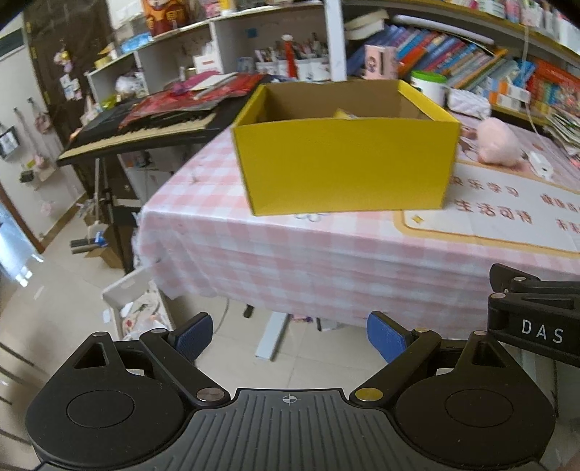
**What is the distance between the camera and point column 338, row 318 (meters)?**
Close to 0.417 meters.

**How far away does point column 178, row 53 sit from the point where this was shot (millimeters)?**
It's 937 millimeters away.

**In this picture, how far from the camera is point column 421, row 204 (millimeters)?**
Point column 421, row 204 sits about 299 millimeters away.

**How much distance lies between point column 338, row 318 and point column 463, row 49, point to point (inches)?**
I get 32.8 inches.

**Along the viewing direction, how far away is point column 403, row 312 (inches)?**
Looks like 13.9 inches.

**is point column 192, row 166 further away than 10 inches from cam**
yes

